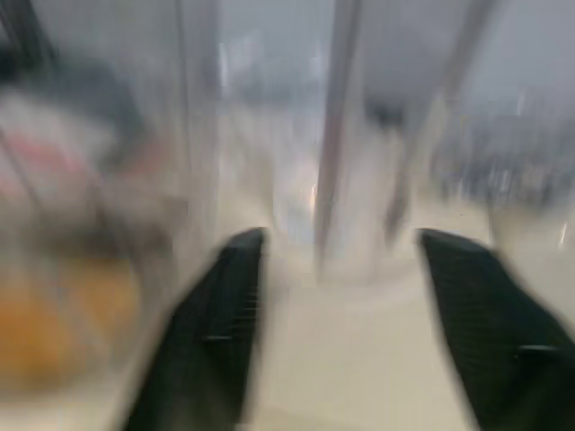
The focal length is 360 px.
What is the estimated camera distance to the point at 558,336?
59mm

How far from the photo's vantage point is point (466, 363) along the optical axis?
7.2 centimetres

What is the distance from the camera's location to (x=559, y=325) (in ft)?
0.199

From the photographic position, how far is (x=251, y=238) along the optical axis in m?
0.087

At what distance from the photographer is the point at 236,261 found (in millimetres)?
76

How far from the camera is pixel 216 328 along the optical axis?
61mm
